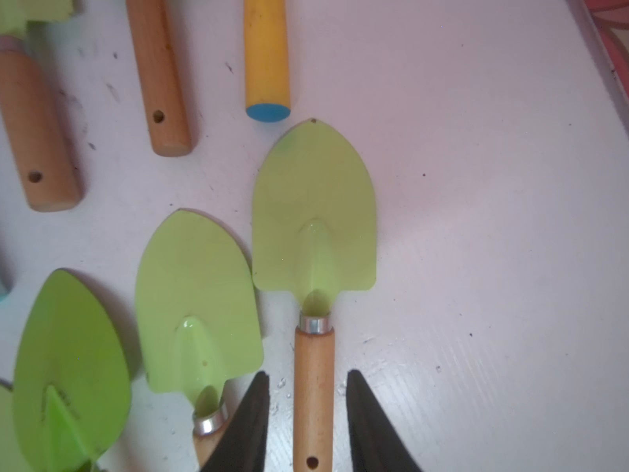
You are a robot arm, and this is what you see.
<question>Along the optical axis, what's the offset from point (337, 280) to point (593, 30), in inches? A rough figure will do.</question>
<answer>1</answer>
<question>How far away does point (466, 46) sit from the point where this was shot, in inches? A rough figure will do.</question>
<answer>7</answer>
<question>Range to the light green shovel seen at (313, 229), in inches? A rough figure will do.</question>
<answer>6</answer>
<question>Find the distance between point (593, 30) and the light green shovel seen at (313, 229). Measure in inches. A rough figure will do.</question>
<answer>8</answer>
